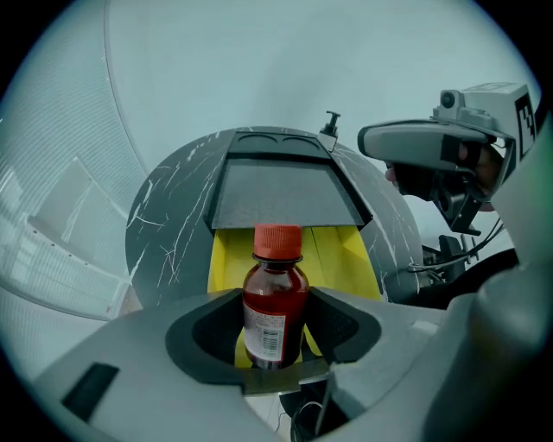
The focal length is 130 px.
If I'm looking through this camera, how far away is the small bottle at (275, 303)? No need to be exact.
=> 70 mm
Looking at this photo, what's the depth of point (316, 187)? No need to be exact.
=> 194 mm
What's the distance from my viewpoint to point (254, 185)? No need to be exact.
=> 182 mm
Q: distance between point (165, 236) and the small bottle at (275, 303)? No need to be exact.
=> 223 mm
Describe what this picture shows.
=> A gripper holds a reddish-brown bottle with a red cap in front of a black and yellow container on a dark, round surface, with another device on the right.
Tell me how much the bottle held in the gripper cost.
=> Can't tell from the photo.
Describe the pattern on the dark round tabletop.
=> It has thin white veins, like marble.
